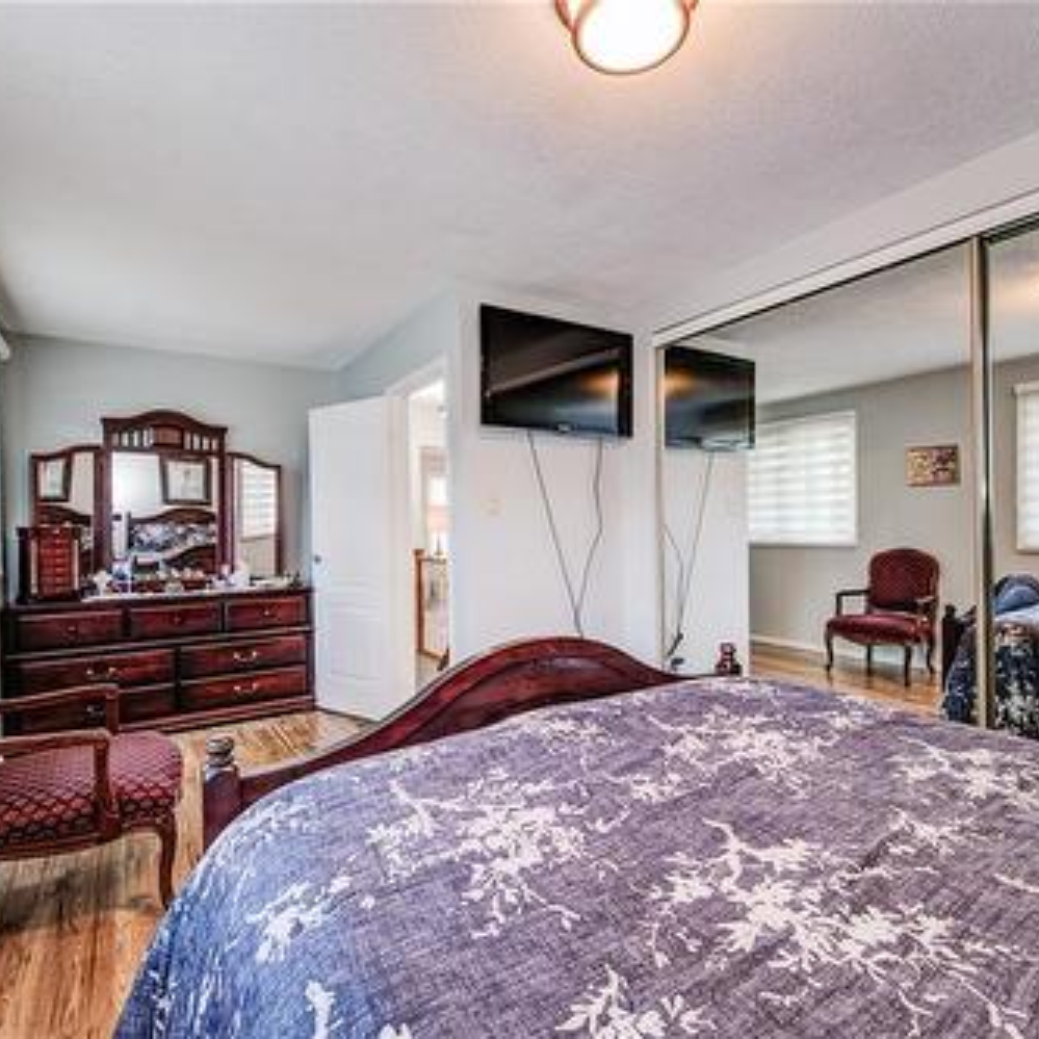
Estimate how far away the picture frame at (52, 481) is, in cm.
372.9
